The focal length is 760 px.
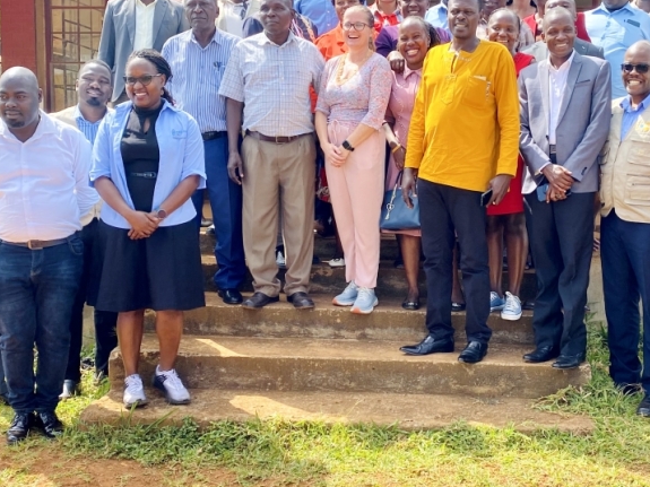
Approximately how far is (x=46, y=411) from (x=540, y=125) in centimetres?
297

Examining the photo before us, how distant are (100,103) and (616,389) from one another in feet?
10.9

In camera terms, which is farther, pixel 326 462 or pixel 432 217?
pixel 432 217

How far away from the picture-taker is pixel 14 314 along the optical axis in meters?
3.85

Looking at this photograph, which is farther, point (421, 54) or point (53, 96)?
point (53, 96)

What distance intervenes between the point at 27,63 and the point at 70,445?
615 centimetres

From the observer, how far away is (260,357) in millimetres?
4244

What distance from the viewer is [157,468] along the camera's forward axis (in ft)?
11.7

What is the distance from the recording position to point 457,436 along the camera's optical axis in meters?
3.65

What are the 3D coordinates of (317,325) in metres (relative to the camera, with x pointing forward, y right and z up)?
(4.67, -0.05, -0.50)

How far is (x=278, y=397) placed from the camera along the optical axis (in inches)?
164

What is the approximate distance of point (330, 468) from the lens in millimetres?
3445

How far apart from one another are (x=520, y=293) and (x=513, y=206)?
2.62ft

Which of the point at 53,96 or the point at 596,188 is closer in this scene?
the point at 596,188

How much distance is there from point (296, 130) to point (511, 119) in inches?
50.3

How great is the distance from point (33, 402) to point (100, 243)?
87 cm

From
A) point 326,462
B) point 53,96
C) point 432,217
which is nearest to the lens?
point 326,462

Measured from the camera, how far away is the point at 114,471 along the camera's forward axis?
3566 mm

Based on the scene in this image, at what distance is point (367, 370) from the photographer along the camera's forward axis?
4198 millimetres

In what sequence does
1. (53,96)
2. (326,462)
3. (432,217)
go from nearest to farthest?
(326,462) → (432,217) → (53,96)

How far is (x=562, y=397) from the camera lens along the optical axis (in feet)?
13.0

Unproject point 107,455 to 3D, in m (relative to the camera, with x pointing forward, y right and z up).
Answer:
(3.70, -1.03, -1.01)

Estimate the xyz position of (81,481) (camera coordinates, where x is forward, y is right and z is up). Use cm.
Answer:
(348, -108, -106)
